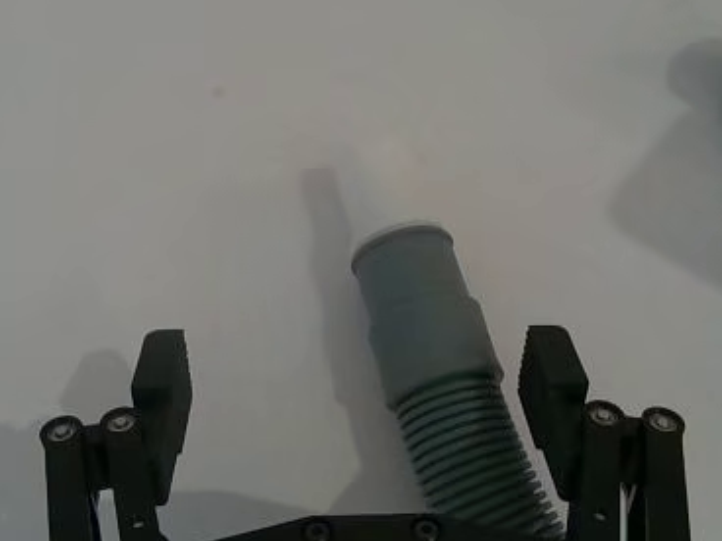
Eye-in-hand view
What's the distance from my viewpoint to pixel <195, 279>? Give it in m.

approximately 0.20m

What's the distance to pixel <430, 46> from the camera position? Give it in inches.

approximately 10in

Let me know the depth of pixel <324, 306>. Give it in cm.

approximately 20cm

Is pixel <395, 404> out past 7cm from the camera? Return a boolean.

true

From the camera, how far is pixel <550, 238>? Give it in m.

approximately 0.22m

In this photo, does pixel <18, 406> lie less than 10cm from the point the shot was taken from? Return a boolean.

false

